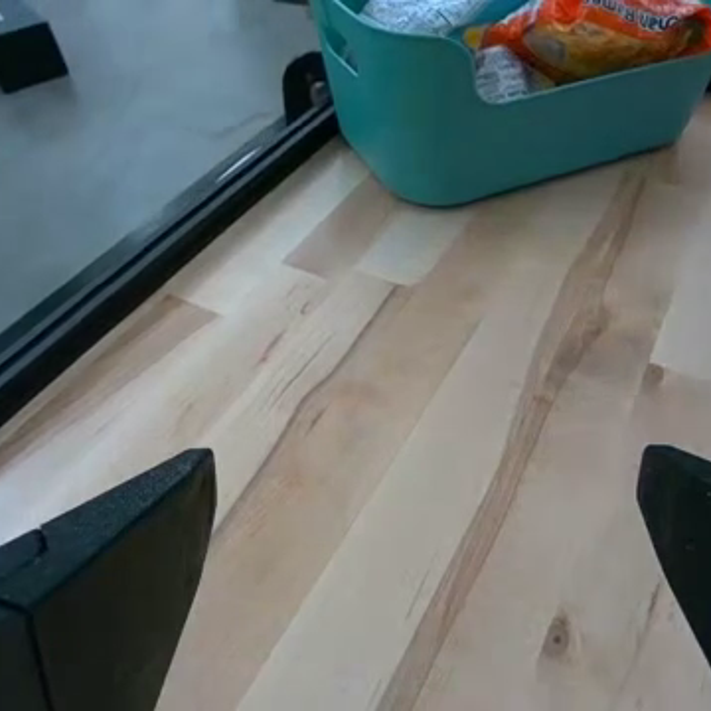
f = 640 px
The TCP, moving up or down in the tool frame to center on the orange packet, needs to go 11 cm up.
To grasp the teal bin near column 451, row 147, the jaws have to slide right.
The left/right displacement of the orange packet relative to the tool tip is 12 cm to the right.
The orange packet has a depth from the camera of 38 cm.
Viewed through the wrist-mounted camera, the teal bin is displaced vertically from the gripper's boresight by 5 cm up.
